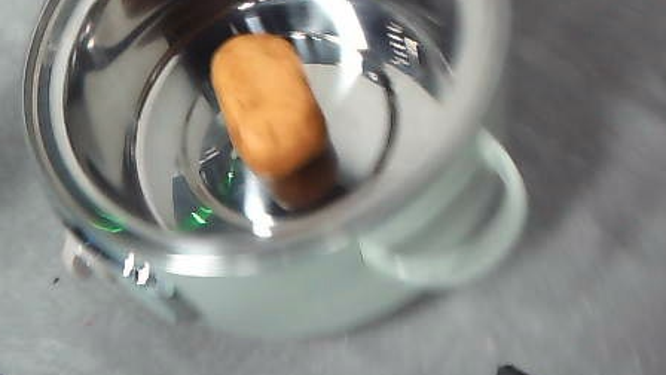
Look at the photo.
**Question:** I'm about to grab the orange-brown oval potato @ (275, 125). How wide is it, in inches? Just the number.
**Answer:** 1.8

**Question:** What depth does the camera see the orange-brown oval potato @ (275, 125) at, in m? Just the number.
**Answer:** 0.344

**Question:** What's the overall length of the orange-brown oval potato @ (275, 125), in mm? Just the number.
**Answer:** 82

